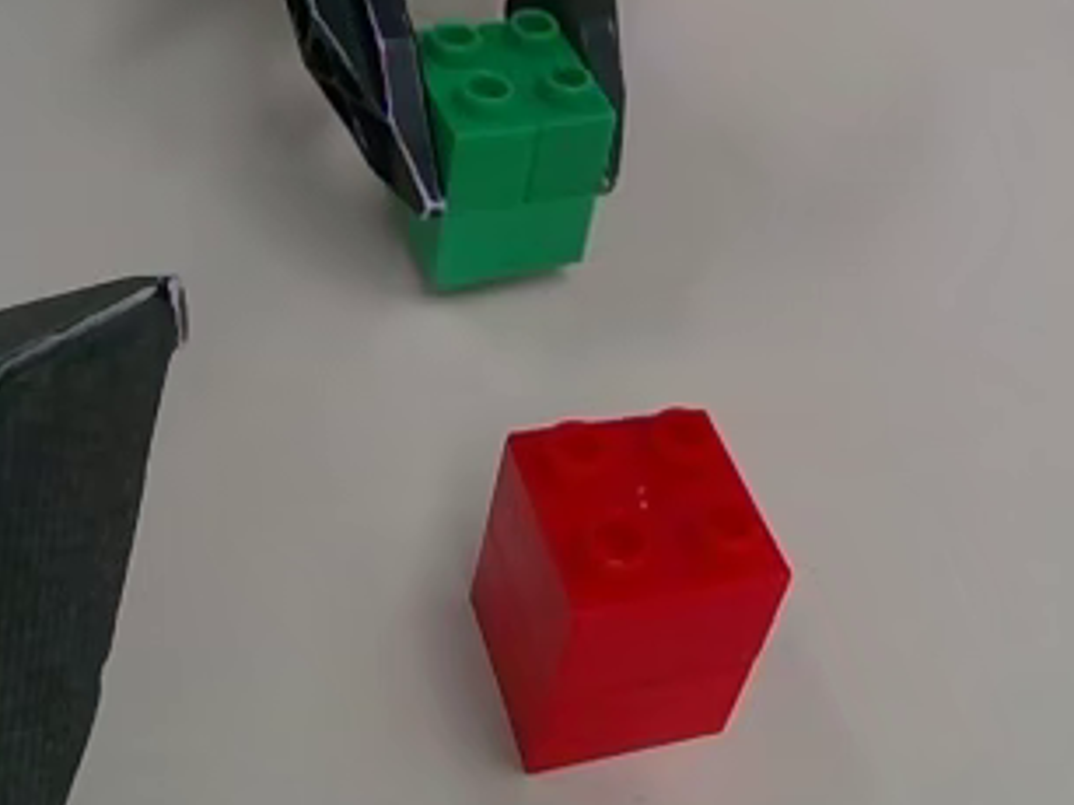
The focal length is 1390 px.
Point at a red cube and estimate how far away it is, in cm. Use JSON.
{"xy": [634, 575], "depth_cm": 17.9}
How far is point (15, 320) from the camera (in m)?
0.083
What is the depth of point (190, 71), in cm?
30.4
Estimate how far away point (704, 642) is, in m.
0.187
